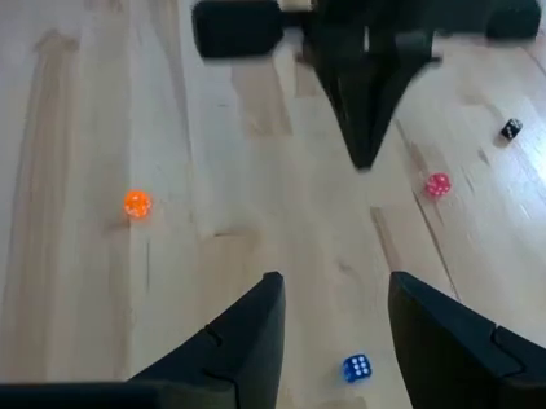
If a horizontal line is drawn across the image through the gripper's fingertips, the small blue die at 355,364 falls below it.
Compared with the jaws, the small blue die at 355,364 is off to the right.
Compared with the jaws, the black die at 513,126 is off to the right.
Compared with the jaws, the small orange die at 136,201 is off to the left.
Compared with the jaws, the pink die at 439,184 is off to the right.
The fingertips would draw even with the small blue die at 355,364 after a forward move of 11 cm.
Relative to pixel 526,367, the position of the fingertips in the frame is higher.
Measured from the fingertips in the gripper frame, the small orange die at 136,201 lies 13 cm to the left, 3 cm down and 18 cm forward.
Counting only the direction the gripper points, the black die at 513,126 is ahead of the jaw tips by 31 cm.
